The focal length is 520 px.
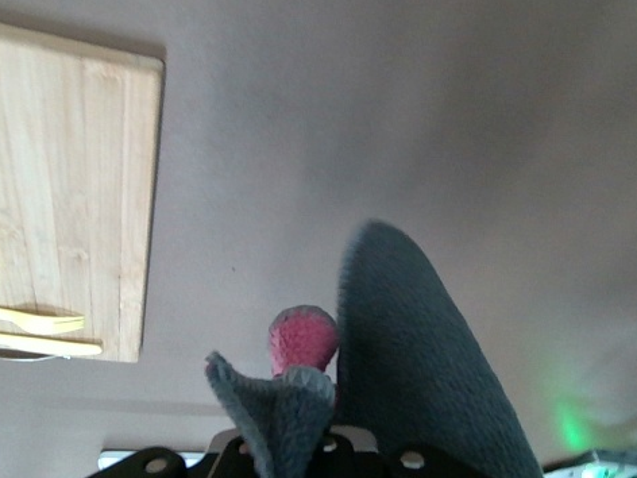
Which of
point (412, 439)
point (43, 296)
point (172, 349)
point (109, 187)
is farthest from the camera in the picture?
point (172, 349)

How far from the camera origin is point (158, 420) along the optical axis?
2.167ft

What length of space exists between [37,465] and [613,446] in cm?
84.7

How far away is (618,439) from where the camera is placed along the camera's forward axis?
0.780 meters

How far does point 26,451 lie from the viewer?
71.1cm

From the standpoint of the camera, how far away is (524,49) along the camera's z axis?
302 millimetres

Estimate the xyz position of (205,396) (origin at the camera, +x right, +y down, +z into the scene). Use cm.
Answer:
(-13.0, 18.1, 61.8)

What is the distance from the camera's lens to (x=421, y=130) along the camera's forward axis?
34.4 centimetres

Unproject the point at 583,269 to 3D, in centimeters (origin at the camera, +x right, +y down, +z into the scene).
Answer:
(23.9, 2.7, 46.3)

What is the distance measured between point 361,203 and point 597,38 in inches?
7.41

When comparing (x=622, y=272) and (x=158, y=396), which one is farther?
(x=158, y=396)

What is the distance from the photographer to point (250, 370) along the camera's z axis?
574mm

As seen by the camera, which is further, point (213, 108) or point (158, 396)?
point (158, 396)

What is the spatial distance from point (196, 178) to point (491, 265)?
0.261 m

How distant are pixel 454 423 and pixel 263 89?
22.8 cm

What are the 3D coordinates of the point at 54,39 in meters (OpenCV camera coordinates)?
(-0.146, -0.111, 0.287)

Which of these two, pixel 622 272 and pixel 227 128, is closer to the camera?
pixel 227 128

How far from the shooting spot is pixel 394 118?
0.336 m

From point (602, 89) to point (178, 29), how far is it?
0.868 feet

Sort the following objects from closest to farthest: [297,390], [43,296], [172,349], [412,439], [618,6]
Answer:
[297,390] → [412,439] → [618,6] → [43,296] → [172,349]

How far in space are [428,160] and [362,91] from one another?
0.075 meters

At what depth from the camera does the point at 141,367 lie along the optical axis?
1.846ft

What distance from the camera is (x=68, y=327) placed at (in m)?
0.476
